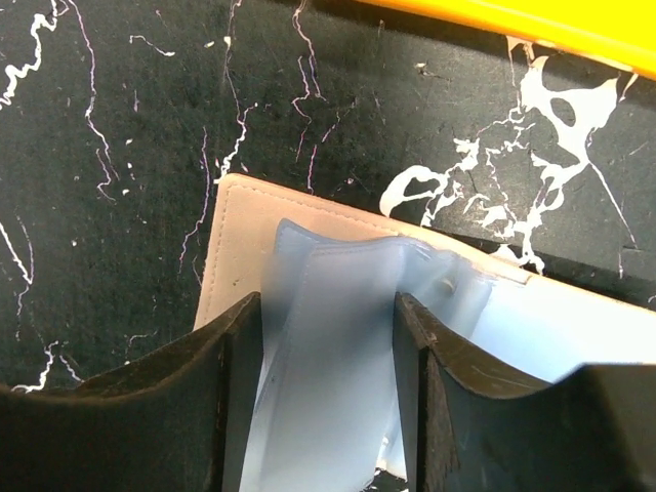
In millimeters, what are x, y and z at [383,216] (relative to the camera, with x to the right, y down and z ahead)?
(18, -9, 141)

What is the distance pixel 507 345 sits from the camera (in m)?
0.146

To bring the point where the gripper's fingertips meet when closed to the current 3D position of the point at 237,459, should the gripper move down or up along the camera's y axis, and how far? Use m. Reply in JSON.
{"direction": "down", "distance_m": 0.033}

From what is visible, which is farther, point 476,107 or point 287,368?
point 287,368

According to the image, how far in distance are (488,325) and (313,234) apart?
2.56 inches

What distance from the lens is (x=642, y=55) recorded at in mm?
86

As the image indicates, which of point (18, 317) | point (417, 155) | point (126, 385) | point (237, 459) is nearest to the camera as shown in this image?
point (126, 385)

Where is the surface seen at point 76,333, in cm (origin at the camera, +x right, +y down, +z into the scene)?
(-9.6, 3.4, 17.4)

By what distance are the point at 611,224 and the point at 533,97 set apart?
48mm

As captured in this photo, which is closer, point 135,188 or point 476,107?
point 476,107

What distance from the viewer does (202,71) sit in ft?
0.427

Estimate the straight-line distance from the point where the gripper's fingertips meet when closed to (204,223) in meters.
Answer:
0.048

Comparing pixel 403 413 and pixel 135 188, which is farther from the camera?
pixel 135 188

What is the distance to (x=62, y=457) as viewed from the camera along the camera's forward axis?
1.91 inches

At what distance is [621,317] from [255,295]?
119 mm

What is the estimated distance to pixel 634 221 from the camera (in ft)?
0.435

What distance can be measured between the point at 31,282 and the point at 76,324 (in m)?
0.022

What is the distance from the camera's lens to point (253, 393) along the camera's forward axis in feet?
0.424

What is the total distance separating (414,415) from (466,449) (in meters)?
0.042

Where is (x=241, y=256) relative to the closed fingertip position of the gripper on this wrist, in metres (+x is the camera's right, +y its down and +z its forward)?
(-0.029, -0.016, 0.002)

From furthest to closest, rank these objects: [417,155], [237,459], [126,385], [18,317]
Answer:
[18,317] > [417,155] > [237,459] > [126,385]

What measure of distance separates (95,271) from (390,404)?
0.380 ft

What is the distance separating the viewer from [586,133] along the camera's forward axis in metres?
0.124

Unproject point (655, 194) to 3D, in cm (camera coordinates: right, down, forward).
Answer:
(9.9, -1.6, 12.9)

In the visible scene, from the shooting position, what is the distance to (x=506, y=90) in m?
0.122

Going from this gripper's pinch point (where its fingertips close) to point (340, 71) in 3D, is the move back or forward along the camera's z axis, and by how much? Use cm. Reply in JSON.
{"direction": "back", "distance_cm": 2.4}

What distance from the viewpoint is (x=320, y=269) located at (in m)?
0.139
